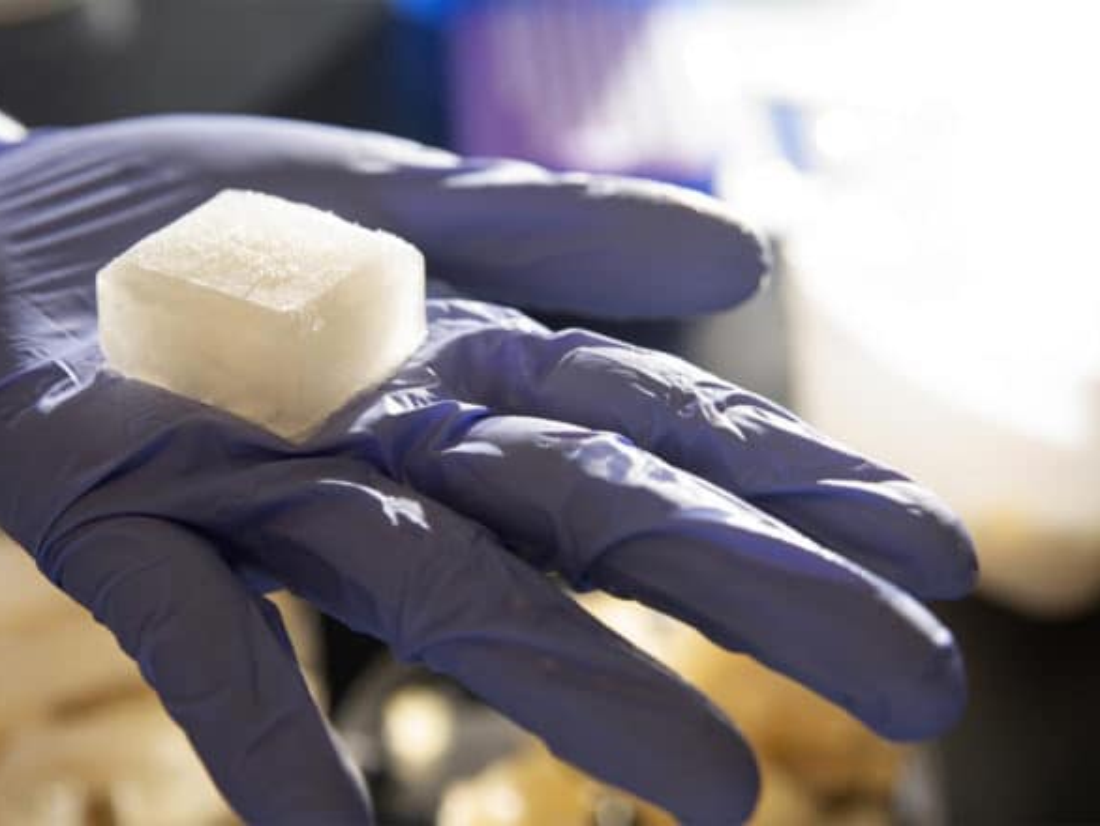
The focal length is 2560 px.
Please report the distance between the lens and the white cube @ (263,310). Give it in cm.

36.1 cm

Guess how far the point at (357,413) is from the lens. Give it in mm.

364 mm

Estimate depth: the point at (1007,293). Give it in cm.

56.1 cm

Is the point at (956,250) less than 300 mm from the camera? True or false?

false

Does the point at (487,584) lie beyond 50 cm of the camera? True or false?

false

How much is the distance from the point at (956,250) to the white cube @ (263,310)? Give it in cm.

25.0 cm

